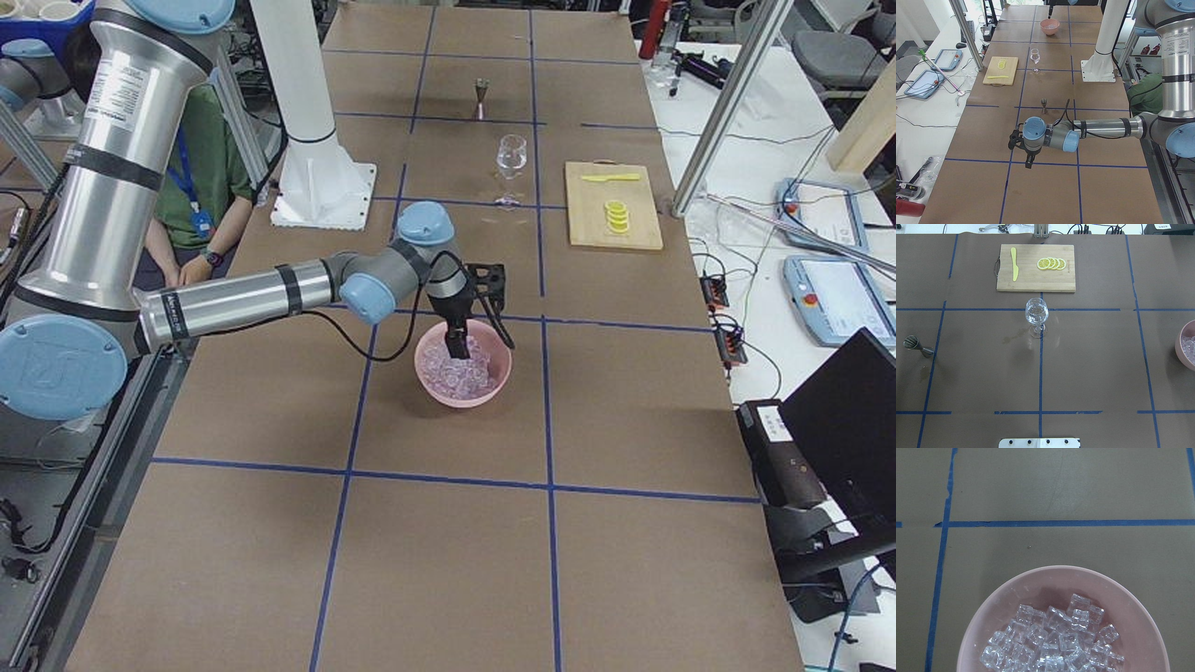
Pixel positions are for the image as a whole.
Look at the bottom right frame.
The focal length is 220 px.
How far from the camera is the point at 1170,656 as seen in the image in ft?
0.973

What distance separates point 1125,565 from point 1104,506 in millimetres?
101

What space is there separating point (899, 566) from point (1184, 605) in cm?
43.2

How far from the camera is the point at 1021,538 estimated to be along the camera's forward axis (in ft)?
1.116

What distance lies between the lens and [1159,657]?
0.214 meters

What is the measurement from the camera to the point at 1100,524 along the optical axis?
0.342 m

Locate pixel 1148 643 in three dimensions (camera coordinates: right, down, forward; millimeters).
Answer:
(107, 88, 226)

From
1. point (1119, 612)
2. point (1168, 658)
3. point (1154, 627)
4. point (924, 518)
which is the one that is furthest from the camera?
point (924, 518)

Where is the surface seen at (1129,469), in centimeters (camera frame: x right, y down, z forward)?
(14.0, -15.2, 36.3)

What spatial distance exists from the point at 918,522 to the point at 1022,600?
22.3 centimetres

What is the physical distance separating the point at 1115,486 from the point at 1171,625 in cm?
23.0

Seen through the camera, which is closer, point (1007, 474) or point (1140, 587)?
point (1140, 587)

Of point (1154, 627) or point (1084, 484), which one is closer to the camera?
point (1154, 627)

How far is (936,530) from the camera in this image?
0.347m

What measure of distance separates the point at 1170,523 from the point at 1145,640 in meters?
0.201

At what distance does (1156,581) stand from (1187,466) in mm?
208

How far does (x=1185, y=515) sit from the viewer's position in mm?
342

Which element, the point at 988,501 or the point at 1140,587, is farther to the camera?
the point at 988,501

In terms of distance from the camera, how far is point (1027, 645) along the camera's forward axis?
268mm

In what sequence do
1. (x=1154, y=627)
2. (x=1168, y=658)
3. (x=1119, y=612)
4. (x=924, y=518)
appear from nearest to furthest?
(x=1154, y=627)
(x=1119, y=612)
(x=1168, y=658)
(x=924, y=518)

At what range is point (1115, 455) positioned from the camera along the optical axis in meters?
0.369

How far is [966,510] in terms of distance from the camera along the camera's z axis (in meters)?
0.353

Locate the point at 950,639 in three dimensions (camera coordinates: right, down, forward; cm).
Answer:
(-13.8, 11.5, 30.9)
